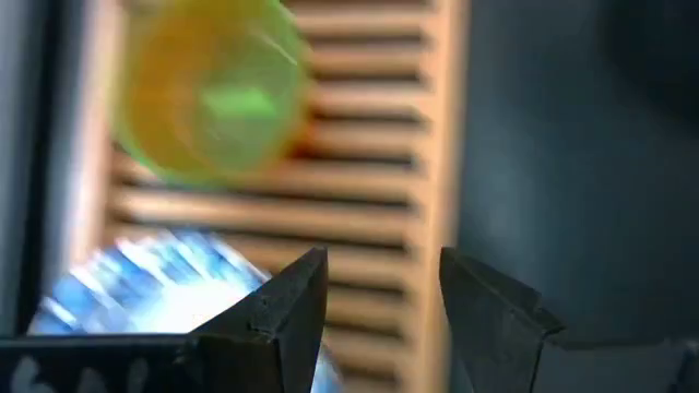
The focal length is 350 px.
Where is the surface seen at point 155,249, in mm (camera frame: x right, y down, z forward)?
(-112, 28, 199)

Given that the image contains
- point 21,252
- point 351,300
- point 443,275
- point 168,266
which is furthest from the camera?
point 21,252

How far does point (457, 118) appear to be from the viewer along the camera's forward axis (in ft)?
0.742

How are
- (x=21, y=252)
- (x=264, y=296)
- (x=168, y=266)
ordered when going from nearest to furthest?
(x=264, y=296)
(x=168, y=266)
(x=21, y=252)

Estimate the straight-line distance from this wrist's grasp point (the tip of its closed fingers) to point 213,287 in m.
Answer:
0.125

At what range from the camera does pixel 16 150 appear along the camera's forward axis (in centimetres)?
27.3

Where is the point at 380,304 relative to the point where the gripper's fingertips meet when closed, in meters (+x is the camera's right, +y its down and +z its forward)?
(0.007, 0.046, 0.113)

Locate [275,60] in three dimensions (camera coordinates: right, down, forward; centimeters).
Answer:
(-5.2, -9.4, 23.7)

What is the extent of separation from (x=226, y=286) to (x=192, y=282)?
0.021 metres

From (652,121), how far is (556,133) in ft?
0.174

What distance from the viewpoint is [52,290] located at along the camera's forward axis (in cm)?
27.3

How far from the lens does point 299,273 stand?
0.274 feet

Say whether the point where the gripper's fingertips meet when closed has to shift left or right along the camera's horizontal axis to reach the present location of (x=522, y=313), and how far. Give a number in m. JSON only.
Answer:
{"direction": "right", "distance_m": 0.021}

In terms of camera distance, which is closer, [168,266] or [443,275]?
[443,275]

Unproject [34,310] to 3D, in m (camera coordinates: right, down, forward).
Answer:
(-0.248, 0.086, 0.273)

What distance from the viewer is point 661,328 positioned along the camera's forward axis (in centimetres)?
20.1

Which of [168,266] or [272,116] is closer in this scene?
[168,266]

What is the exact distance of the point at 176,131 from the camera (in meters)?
0.235

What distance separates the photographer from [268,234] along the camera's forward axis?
9.51 inches

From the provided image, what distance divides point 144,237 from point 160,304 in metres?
0.076

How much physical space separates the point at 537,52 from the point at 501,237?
11.8 centimetres

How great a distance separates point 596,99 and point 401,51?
12.3 centimetres

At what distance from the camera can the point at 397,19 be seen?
233mm

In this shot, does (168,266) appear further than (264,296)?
Yes

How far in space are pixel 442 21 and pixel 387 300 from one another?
0.175m

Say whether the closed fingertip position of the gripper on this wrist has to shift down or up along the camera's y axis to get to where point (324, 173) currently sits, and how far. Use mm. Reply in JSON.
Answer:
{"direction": "up", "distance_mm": 37}

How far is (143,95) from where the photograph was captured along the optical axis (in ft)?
0.728
